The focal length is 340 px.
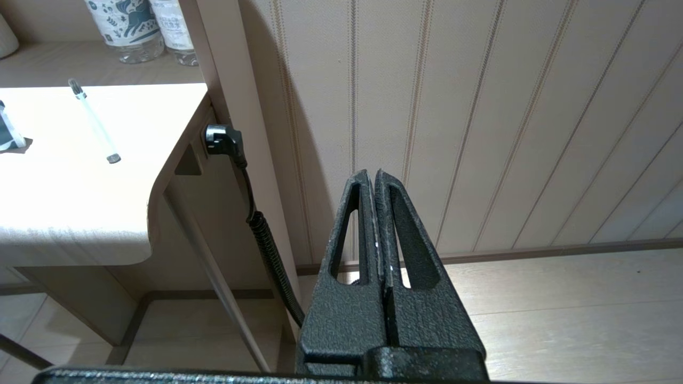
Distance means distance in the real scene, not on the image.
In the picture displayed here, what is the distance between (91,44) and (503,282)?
1548 mm

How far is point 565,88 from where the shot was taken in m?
0.821

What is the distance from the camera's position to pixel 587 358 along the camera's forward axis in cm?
124.3

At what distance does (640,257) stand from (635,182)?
56.3 cm

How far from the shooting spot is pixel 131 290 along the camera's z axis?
4.516 ft

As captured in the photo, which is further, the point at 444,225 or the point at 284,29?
the point at 444,225

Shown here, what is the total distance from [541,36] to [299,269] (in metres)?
1.117

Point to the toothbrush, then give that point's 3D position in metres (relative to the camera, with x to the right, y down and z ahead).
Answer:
[95, 121], at (-0.281, -0.079, 0.392)

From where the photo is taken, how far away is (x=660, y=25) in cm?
71.3

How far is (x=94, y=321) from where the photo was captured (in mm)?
1155

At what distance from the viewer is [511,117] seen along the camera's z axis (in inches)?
34.61

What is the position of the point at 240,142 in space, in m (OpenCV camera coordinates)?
(-0.136, -0.065, 0.462)

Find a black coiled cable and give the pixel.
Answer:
(266, 250)

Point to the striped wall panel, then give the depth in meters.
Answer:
(480, 106), 0.846 meters

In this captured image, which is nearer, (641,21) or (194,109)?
(194,109)

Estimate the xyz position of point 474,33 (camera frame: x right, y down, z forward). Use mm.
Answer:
(267, -317, 694)

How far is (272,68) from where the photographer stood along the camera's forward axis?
0.721m

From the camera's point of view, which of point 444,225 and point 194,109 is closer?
point 194,109

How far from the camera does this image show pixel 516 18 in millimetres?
676

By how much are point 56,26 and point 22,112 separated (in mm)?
248
